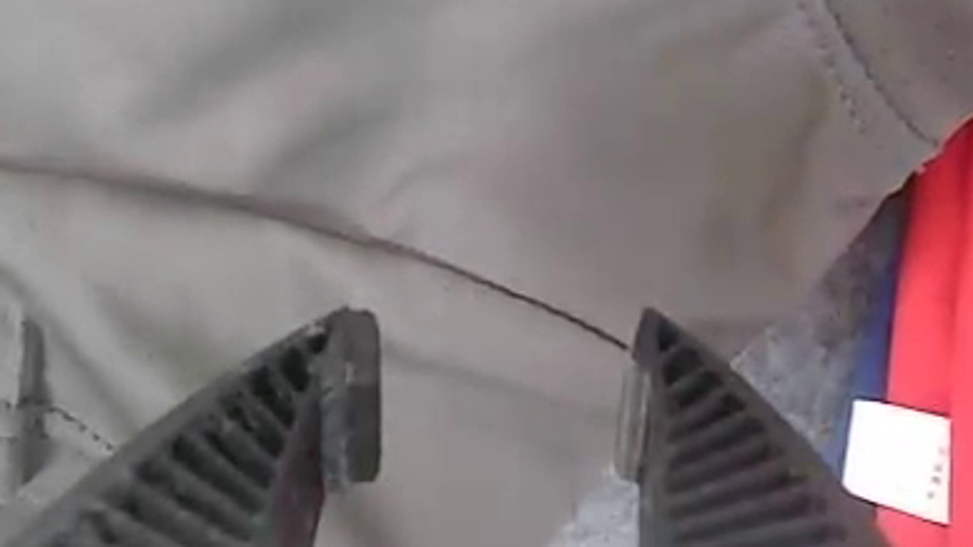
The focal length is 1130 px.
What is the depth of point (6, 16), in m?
0.157
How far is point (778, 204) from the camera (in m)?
0.165
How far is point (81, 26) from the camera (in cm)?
15.7
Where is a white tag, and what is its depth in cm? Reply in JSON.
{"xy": [899, 450], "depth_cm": 16.2}
